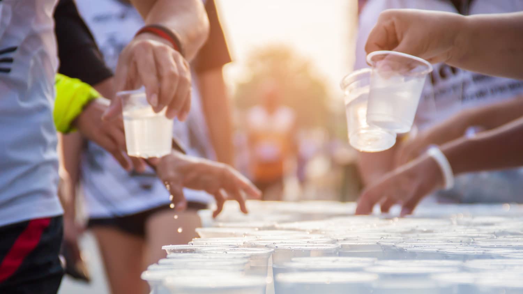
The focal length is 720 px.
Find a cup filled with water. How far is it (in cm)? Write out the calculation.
Location: (145, 126)
Endpoints: (127, 91), (159, 156)
Span in the image = sqrt((159 - 127)**2 + (156 - 91)**2) = 72 px
Real span ~ 8.2 cm
Distance = focal length * real span / span in the image = 720 * 8.2 / 72 = 82.0 cm
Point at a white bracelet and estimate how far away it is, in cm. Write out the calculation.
Location: (442, 166)
Endpoints: (432, 146), (453, 186)
Span in the image = sqrt((453 - 432)**2 + (186 - 146)**2) = 45 px
Real span ~ 6.4 cm
Distance = focal length * real span / span in the image = 720 * 6.4 / 45 = 102.4 cm
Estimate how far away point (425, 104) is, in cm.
138.6
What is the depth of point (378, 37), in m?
0.761
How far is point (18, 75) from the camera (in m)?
0.782
